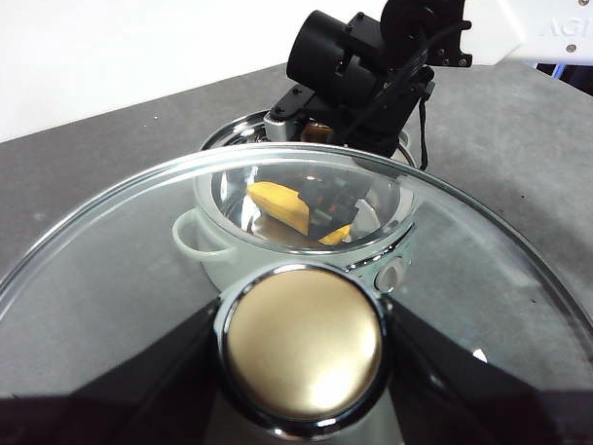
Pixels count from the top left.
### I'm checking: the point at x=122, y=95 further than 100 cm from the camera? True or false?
False

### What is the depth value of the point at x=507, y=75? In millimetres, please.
About 895 mm

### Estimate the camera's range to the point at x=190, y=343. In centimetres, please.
About 9.9 cm

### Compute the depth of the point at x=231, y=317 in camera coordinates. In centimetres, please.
About 10.4 cm

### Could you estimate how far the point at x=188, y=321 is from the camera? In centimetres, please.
About 11.1 cm

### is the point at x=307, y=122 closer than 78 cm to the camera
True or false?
True

